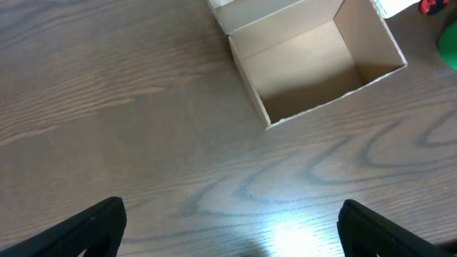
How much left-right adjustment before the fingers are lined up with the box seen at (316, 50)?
15.0 cm right
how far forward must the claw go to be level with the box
about 34.9 cm
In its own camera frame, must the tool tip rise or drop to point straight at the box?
up
